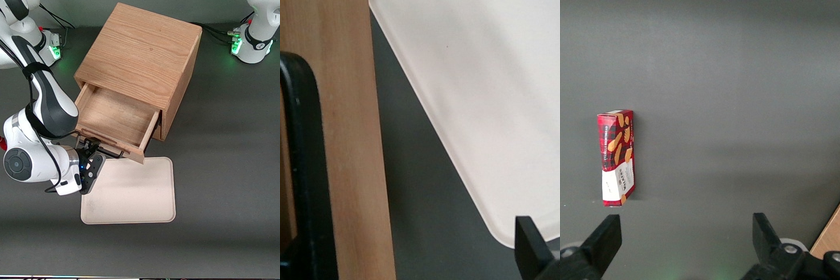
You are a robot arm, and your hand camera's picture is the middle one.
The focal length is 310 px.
Prompt: What is the lateral distance, with direction, from the gripper tips to the black bar handle at <306, 164>? Tell me briefly.
Response: Maybe 0.041 metres left.

Prompt: At what distance from the camera does the black bar handle at <306, 164> appear? Tell me briefly.
Response: Looks like 0.119 metres.

